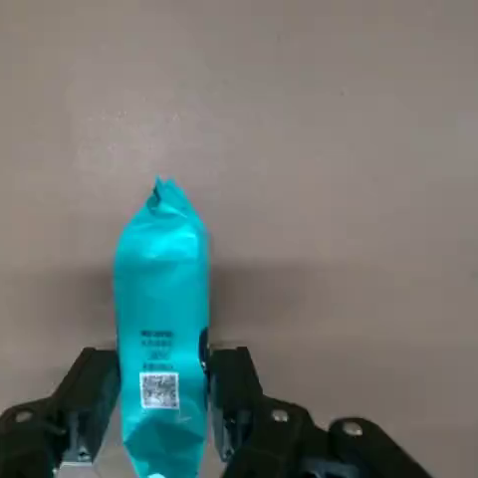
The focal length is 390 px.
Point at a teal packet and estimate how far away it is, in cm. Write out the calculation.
Location: (161, 263)
Opposite edges: (118, 328), (206, 328)
Size in the image = 206 - 118 = 88 px
Real size: about 3.3 cm
Distance from the camera = focal length * real size / size in the image = 390 * 3.3 / 88 = 14.6 cm
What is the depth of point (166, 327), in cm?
14.3
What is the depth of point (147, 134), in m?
0.18
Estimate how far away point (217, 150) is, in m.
0.19
